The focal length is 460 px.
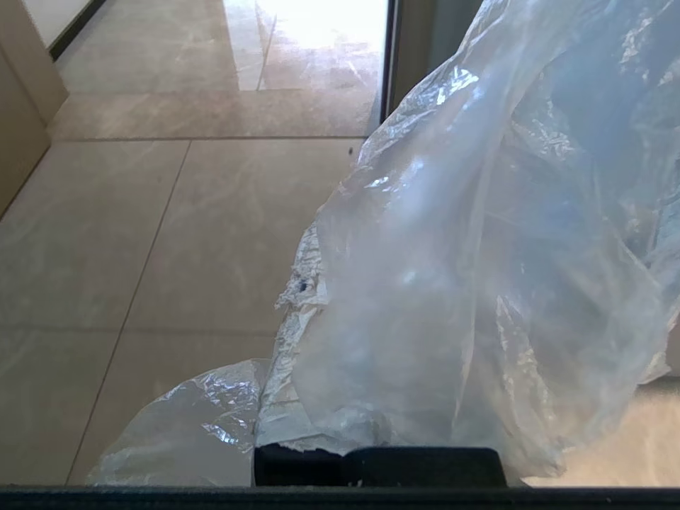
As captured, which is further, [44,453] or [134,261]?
[134,261]

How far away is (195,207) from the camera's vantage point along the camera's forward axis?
1.088 meters

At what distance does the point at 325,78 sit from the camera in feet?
4.818

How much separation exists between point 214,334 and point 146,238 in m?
0.322

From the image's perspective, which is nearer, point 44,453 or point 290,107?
point 44,453

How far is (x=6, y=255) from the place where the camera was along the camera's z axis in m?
0.988

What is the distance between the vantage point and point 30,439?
73.0cm

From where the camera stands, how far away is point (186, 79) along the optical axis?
1479 millimetres

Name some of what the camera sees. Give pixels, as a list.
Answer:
- trash bag (495,234)

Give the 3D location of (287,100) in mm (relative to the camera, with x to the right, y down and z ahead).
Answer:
(-163, -469, 1390)

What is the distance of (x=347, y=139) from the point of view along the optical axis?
4.127 feet

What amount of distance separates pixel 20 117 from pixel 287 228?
767mm

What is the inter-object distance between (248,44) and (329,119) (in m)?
0.563

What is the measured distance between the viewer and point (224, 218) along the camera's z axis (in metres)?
1.066

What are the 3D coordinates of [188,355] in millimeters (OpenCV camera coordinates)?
(-282, 186, 835)

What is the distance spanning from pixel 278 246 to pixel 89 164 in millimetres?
611

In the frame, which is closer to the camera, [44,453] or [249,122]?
[44,453]

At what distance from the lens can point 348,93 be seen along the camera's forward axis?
1.410 metres
